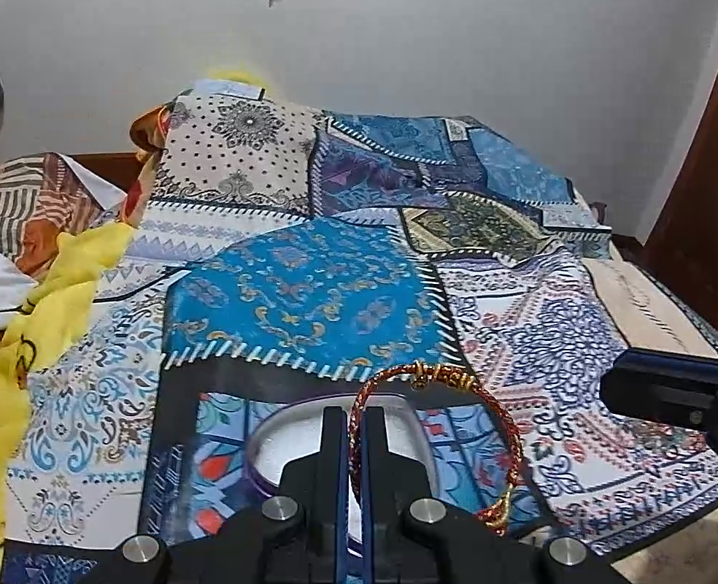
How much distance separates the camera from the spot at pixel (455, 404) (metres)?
Approximately 0.302 m.
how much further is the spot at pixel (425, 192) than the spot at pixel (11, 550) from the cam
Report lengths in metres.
Approximately 0.516 m.
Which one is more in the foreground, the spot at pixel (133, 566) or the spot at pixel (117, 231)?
The spot at pixel (133, 566).
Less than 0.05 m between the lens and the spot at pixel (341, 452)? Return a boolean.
False
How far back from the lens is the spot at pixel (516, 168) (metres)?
Approximately 0.831 m.
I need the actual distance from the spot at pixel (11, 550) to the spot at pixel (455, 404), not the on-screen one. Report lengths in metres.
Approximately 0.323 m.
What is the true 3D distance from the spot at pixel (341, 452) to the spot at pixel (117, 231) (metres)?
Approximately 0.524 m.
